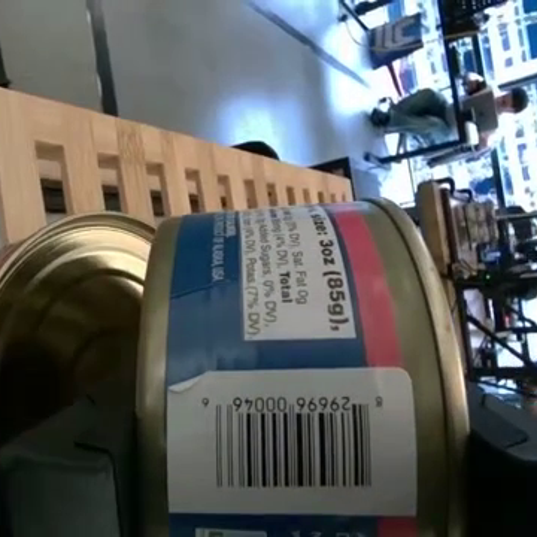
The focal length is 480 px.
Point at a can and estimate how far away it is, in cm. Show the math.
Position in the image: (303, 407)
Endpoints: (137, 368), (461, 368)
Apparent span = 461 - 137 = 324 px
Real span ≈ 4.5 cm
Distance from the camera = focal length * real span / apparent span = 480 * 4.5 / 324 = 6.7 cm
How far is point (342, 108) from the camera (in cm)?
342.6
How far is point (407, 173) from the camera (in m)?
3.812
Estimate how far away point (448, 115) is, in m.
3.648
